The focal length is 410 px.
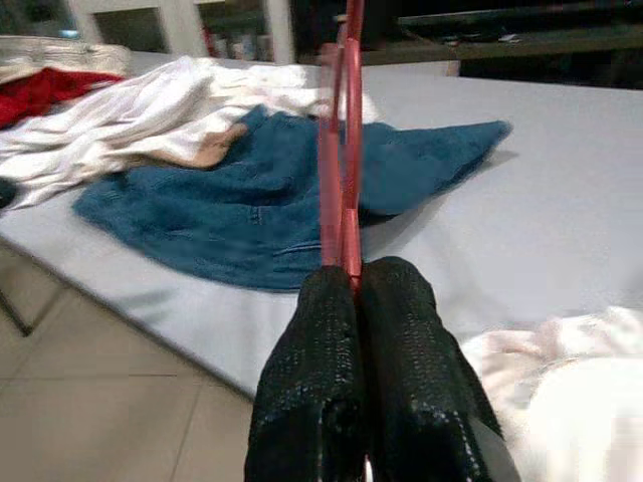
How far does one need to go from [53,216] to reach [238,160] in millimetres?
209

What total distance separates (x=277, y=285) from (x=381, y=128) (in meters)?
0.269

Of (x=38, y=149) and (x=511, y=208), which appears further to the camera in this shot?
(x=38, y=149)

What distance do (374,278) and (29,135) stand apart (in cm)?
67.8

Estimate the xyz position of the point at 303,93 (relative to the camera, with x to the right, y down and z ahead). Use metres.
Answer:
(-0.031, -0.221, 0.613)

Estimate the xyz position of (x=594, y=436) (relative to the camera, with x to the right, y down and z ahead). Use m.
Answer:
(0.114, 0.083, 0.171)

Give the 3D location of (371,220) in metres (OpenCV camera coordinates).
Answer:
(0.046, -0.018, 0.392)

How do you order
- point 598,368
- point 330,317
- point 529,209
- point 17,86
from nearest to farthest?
point 330,317, point 598,368, point 529,209, point 17,86

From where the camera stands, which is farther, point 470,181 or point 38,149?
point 38,149

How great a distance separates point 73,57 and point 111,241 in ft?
2.113

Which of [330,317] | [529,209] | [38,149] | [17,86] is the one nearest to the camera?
[330,317]

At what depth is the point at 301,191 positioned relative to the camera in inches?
15.41

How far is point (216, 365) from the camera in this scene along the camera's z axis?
26.4cm

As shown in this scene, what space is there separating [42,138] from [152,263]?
14.42 inches

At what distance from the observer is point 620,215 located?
36.8 centimetres

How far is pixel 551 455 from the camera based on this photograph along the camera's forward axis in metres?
0.172

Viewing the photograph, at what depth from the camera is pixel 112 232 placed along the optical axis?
1.308 ft

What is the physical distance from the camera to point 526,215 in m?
0.378

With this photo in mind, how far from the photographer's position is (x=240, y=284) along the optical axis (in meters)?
0.323

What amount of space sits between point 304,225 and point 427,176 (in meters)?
0.154

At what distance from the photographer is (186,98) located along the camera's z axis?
539 millimetres

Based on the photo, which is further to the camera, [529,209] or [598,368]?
[529,209]

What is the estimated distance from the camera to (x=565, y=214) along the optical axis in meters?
0.375
